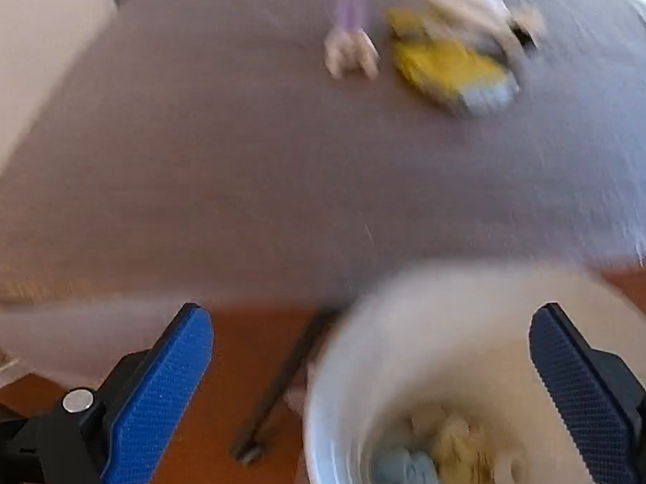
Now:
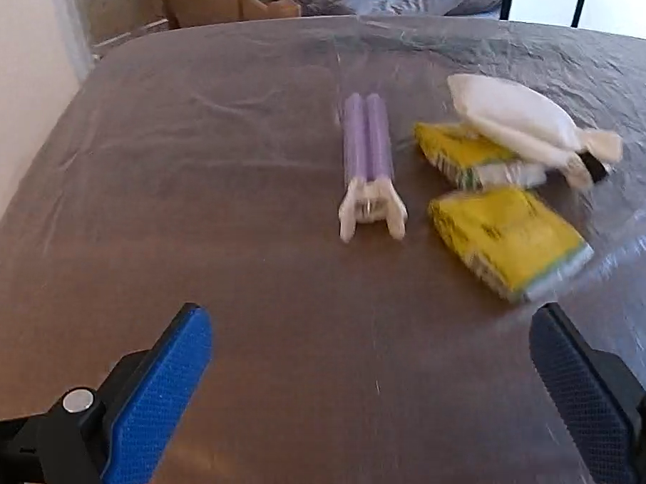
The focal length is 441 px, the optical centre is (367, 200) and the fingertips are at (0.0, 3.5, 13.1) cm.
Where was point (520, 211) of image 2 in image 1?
[460, 55]
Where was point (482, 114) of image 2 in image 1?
out of view
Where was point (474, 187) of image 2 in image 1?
[427, 43]
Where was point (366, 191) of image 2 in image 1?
[346, 38]
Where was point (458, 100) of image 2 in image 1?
out of view
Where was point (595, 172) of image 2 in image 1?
[523, 41]
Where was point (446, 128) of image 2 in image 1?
[408, 7]
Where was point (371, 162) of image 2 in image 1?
[352, 24]
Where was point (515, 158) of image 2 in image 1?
[458, 24]
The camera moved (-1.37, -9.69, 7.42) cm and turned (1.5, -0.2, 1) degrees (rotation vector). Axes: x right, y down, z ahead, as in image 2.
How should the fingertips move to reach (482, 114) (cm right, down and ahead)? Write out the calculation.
Same point in image 1: out of view, so can't triangulate
Depth by eye ≈ 20.3 cm
Right of the camera ≈ 5.5 cm
Down from the camera ≈ -4.1 cm
Offset = (right, down, depth) − fingertips = (5.5, -4.1, 20.3) − (0.0, 3.5, 13.1) = (5.5, -7.6, 7.2) cm
Between the fingers? no
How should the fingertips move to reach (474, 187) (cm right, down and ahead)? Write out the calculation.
Same point in image 1: (427, 43)
Lens distortion: too large to triangulate
Depth by eye ≈ 22.1 cm
Right of the camera = (x − centre x) × depth / focal length = (474 − 367) × 22.1 / 441 = 5.4 cm
Down from the camera = (y − centre y) × depth / focal length = (187 − 200) × 22.1 / 441 = -0.7 cm
Offset = (right, down, depth) − fingertips = (5.4, -0.7, 22.1) − (0.0, 3.5, 13.1) = (5.4, -4.2, 9.0) cm
Between the fingers? no
